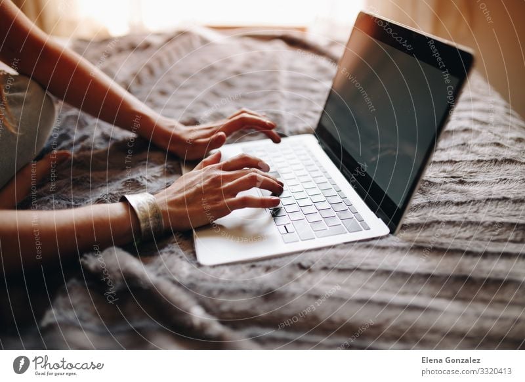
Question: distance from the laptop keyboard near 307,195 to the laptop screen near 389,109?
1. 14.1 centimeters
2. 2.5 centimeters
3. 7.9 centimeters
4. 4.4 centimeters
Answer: 1.

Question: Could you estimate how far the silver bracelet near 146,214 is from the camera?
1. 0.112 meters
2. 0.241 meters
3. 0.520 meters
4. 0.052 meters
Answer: 3.

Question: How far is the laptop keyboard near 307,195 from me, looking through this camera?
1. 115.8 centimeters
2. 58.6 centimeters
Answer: 2.

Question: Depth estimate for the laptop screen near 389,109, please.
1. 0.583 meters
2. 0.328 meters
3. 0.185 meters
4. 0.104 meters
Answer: 1.

